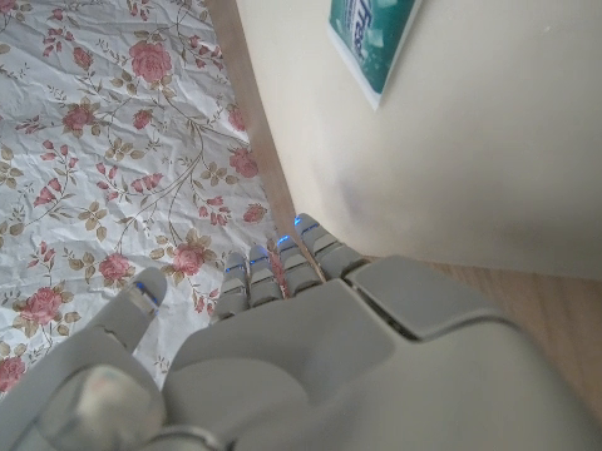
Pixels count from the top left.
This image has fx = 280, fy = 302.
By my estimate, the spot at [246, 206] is 53 cm from the camera.
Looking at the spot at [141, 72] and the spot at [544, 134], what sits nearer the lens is the spot at [544, 134].
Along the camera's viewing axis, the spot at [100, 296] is 42 cm out.
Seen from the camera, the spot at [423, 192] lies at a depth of 15 cm.
